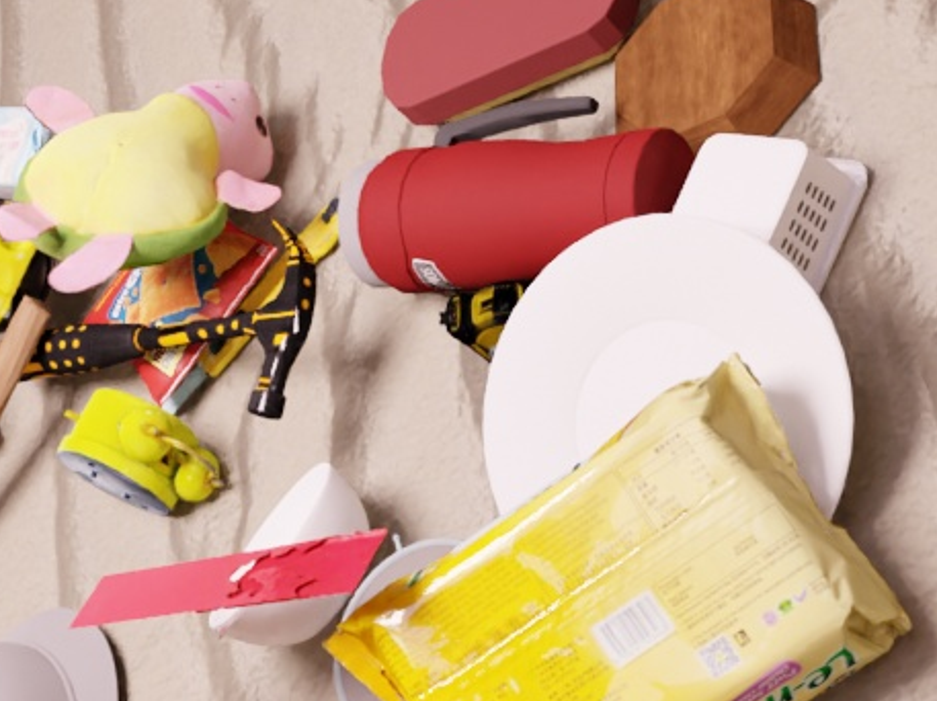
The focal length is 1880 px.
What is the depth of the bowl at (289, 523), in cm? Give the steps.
Edge pixels: (330, 463), (240, 641)
True span across the line of sight ~ 11.4 cm
Apparent span = sqrt((330 - 240)**2 + (641 - 463)**2) = 199 px
Depth = focal length * true span / apparent span = 1880 * 11.4 / 199 = 107.7 cm
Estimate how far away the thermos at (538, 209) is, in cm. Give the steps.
Edge pixels: (338, 227), (678, 195)
True span across the line of sight ~ 19.3 cm
Apparent span = sqrt((678 - 338)**2 + (227 - 195)**2) = 342 px
Depth = focal length * true span / apparent span = 1880 * 19.3 / 342 = 106.1 cm
